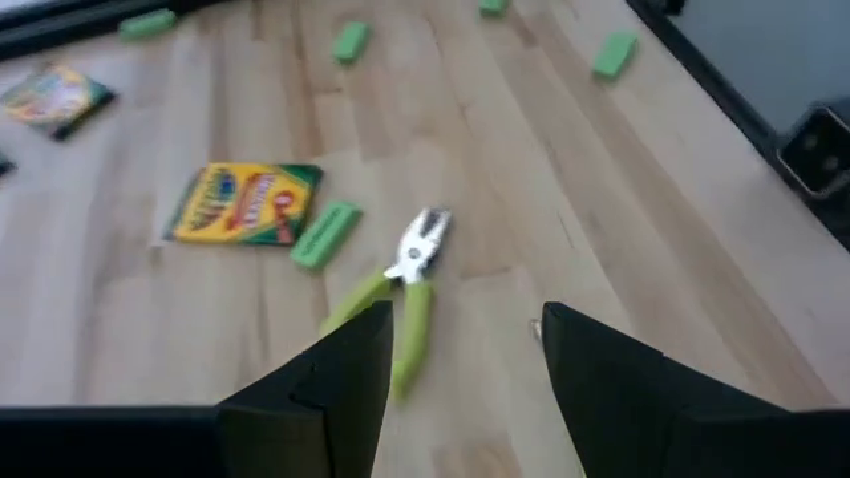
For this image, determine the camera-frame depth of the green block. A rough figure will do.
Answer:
roughly 30 cm
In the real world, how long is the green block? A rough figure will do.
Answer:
roughly 6 cm
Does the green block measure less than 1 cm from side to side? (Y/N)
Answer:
N
